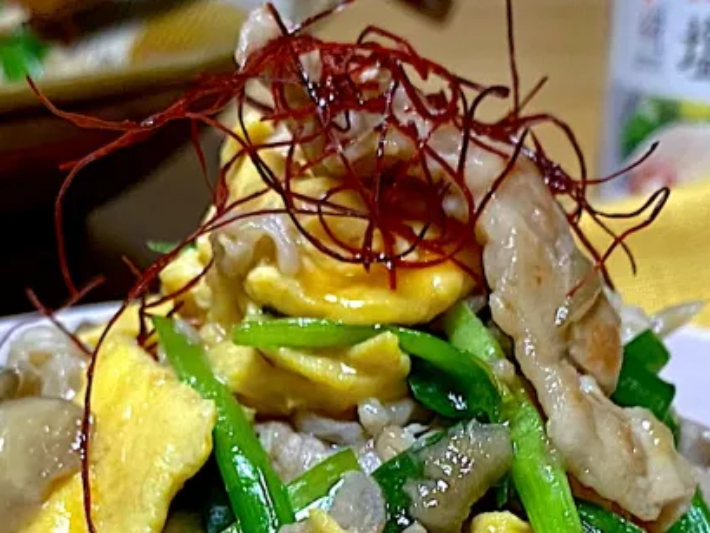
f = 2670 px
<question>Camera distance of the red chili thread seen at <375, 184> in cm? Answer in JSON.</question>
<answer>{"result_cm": 33.0}</answer>
